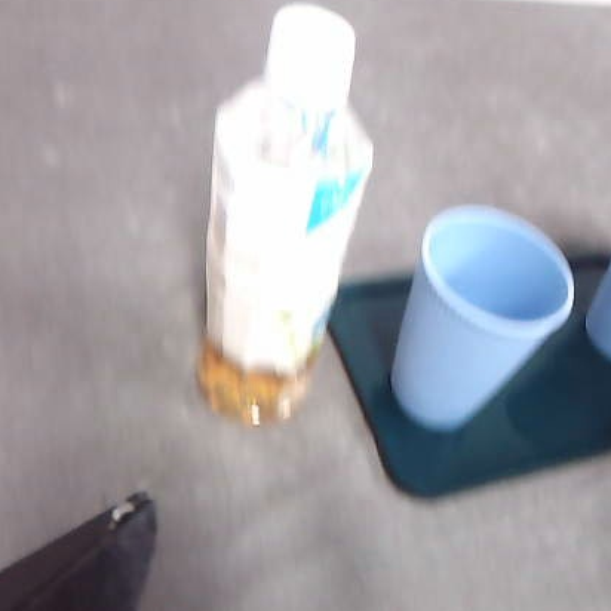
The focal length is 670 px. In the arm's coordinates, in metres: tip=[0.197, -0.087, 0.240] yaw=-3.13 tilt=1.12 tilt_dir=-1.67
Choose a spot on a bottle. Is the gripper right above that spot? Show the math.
Bottle: at (291, 141)
Spot straight below the gripper: below the image
Offset right in the image ≈ -0.031 m
Offset up in the image ≈ 0.166 m
Image right, in the arm's axes = (cos(yaw), sin(yaw)) = (cos(-3.13), sin(-3.13)) = (-1.000, -0.012)
Image up, in the arm's axes = (-sin(yaw), cos(yaw)) = (0.012, -1.000)
Move = offset right * image right + offset up * image up = -0.031 * (-1.000, -0.012) + 0.166 * (0.012, -1.000) = (0.033, -0.166) m
New position = tip + move = (0.197, -0.087) + (0.033, -0.166) = (0.230, -0.253) m
Distance to move = sqrt(0.033^2 + (-0.166)^2) = 0.169 m
Lined up (within 0.02 m)? 0.169 >= 0.02, so no
